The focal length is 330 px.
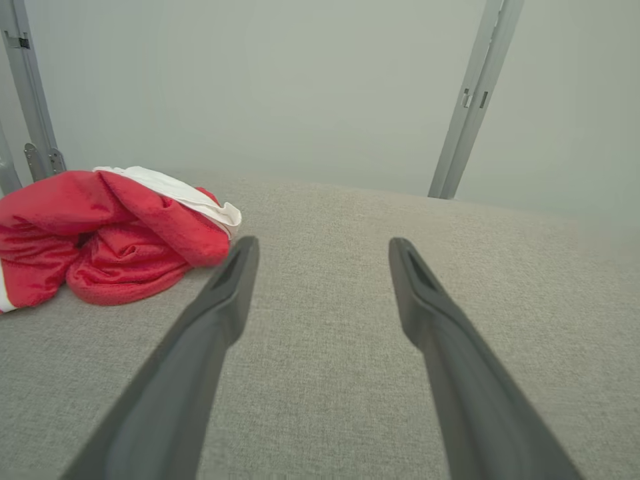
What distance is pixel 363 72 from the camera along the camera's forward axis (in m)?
0.63

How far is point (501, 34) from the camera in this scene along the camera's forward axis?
601mm

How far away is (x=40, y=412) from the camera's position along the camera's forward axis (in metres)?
0.17

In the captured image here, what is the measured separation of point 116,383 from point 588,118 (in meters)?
0.91

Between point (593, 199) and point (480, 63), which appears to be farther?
point (593, 199)

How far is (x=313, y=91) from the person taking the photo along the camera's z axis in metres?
0.65

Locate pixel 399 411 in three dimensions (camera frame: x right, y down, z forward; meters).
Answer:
(0.051, 0.109, 0.210)

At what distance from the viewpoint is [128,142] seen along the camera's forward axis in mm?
704

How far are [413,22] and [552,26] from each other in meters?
0.27

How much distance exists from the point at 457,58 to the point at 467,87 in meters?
0.06

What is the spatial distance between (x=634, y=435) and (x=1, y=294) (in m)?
0.43

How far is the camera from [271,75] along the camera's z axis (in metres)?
0.63

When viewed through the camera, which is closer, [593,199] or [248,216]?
[248,216]

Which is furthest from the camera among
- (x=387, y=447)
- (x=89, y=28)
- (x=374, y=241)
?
(x=89, y=28)

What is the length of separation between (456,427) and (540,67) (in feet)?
2.61

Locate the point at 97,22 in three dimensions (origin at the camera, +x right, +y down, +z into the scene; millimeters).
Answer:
(-428, -419, 581)

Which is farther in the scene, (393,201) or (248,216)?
(393,201)

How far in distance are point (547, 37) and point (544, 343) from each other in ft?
2.08

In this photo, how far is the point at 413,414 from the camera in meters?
0.21

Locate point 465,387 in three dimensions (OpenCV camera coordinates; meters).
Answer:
(0.029, 0.029, 0.065)

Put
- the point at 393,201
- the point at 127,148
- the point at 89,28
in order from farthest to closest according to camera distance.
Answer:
the point at 127,148 > the point at 89,28 > the point at 393,201

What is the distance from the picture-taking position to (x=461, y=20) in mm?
586

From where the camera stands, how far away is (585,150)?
0.71 metres
